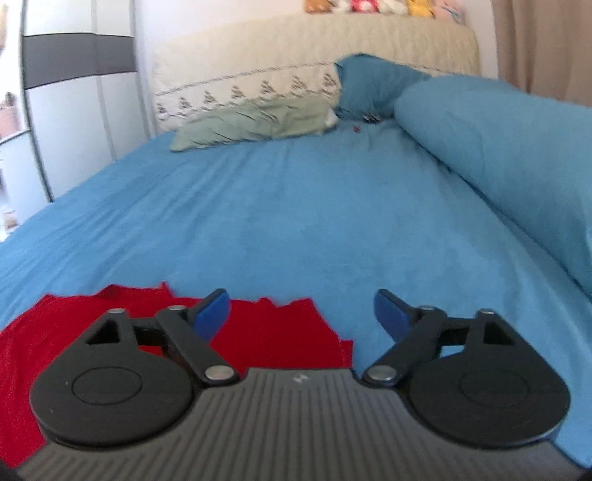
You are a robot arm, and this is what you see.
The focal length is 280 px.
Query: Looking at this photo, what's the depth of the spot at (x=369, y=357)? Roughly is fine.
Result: 19 centimetres.
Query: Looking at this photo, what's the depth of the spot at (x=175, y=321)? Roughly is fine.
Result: 8 centimetres.
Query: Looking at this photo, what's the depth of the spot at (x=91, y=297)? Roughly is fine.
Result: 26 centimetres.
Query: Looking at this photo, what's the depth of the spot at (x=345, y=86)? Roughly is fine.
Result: 112 centimetres.
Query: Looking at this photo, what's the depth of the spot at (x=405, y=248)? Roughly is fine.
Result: 30 centimetres.
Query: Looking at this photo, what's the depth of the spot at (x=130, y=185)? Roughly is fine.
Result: 67 centimetres.
